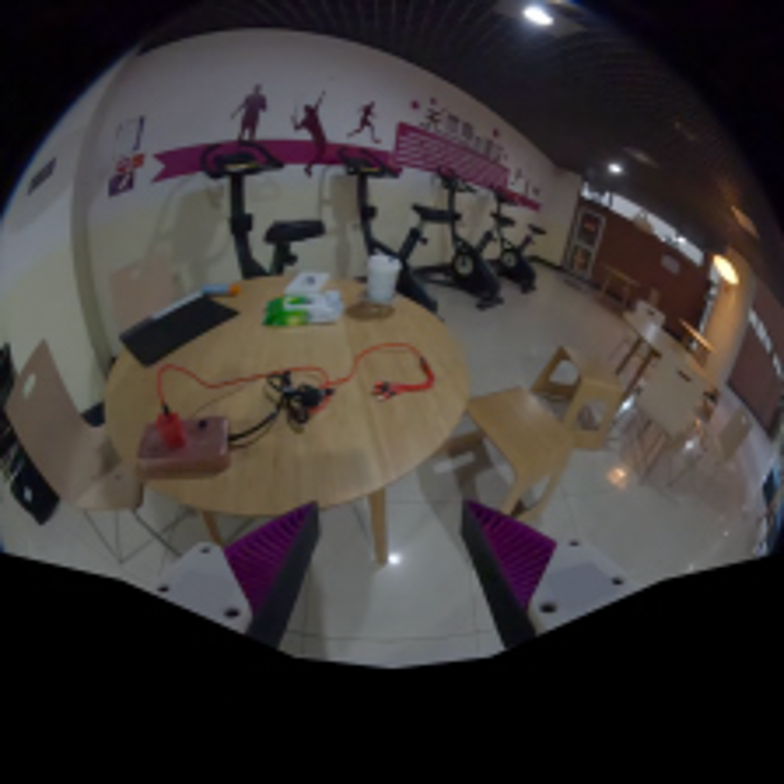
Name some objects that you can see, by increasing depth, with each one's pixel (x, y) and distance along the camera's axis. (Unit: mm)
1. pink power bank: [204, 453], 365 mm
2. black cable: [299, 404], 508 mm
3. black laptop: [169, 330], 639 mm
4. white cup: [383, 271], 757 mm
5. wooden chair: [519, 428], 1051 mm
6. exercise bike: [250, 159], 1266 mm
7. wooden chair: [600, 383], 1411 mm
8. exercise bike: [365, 166], 1921 mm
9. exercise bike: [467, 271], 3244 mm
10. exercise bike: [512, 260], 4090 mm

